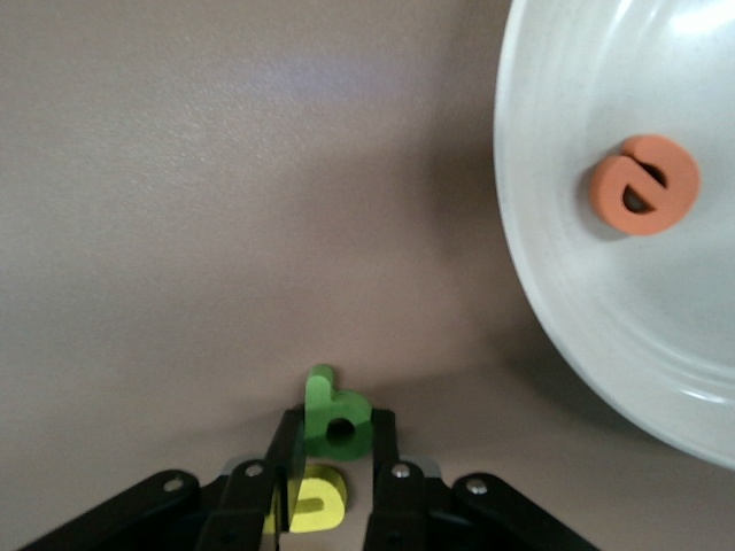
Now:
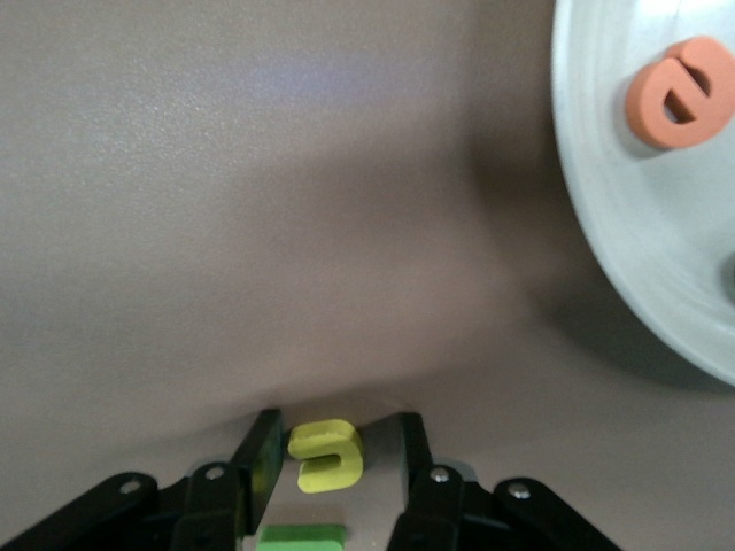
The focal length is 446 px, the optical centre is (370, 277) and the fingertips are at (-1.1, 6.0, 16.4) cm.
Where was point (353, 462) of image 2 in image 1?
[334, 506]
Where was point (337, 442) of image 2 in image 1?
[320, 487]
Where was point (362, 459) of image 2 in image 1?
[343, 504]
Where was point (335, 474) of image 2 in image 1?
[319, 516]
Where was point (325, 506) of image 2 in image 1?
[313, 543]
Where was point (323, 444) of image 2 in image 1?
[308, 489]
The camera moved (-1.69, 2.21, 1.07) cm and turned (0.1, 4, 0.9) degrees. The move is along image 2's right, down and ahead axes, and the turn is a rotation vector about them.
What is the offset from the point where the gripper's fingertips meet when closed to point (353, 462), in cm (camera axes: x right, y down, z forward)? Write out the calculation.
In image 1: (334, 506)
Lens distortion: small
Without the rotation = (334, 506) rotated by (-0.1, -4, -0.9) degrees = (306, 510)
Disparity in y = 510 - 462 = 48 px
Pixels from centre = 510 - 277 = 233 px
Depth = (focal length * move down - pixels from centre * move ahead) / disparity = (446 * 2.21 - 233 * 1.07) / 48 = (985.66 - 249.31) / 48 = 736.35 / 48 = 15.3 cm
Right of the camera = (x - centre x) * depth / focal length = (353 - 370) * 15.3 / 446 = -0.6 cm
Down from the camera = (y - centre y) * depth / focal length = (462 - 277) * 15.3 / 446 = 6.3 cm
Offset = (right, down, depth) - fingertips = (-0.6, 6.3, 15.3) - (-1.1, 6.0, 16.4) = (0.5, 0.3, -1.1) cm
Between the fingers? yes
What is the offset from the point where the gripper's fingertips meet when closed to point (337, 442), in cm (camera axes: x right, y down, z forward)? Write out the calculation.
In image 1: (320, 487)
Lens distortion: small
Without the rotation = (320, 487) rotated by (-0.1, -4, -0.9) degrees = (291, 491)
Disparity in y = 491 - 442 = 49 px
Pixels from centre = 491 - 277 = 214 px
Depth = (focal length * move down - pixels from centre * move ahead) / disparity = (446 * 2.21 - 214 * 1.07) / 49 = (985.66 - 228.98) / 49 = 756.68 / 49 = 15.4 cm
Right of the camera = (x - centre x) * depth / focal length = (337 - 370) * 15.4 / 446 = -1.1 cm
Down from the camera = (y - centre y) * depth / focal length = (442 - 277) * 15.4 / 446 = 5.7 cm
Offset = (right, down, depth) - fingertips = (-1.1, 5.7, 15.4) - (-1.1, 6.0, 16.4) = (0.0, -0.3, -1.0) cm
Between the fingers? yes
